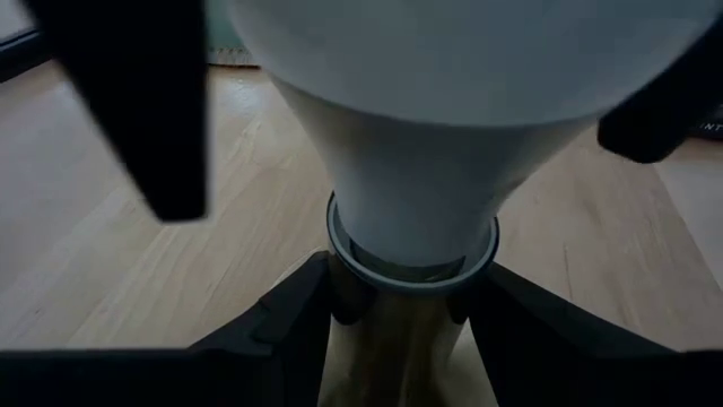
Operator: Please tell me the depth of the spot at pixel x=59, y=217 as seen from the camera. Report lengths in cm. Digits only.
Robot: 18.7
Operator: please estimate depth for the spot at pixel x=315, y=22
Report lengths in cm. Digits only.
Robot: 4.0
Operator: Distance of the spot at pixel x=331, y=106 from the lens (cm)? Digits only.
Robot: 4.2
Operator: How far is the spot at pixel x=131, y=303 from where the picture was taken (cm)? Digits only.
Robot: 15.4
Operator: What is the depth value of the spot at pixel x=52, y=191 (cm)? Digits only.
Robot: 20.0
